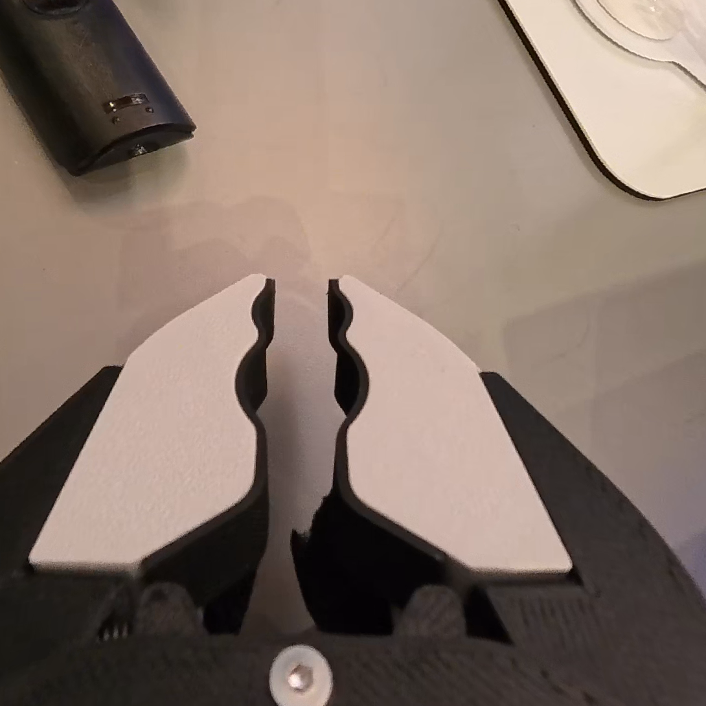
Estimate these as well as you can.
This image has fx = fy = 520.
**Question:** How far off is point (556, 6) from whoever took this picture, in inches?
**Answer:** 10.5 in

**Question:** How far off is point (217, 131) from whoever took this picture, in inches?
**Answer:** 6.9 in

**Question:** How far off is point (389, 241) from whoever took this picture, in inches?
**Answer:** 7.5 in

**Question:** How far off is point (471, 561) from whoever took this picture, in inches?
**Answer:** 2.7 in

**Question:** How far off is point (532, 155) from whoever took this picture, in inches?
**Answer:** 9.1 in

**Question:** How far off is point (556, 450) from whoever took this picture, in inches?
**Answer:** 3.3 in

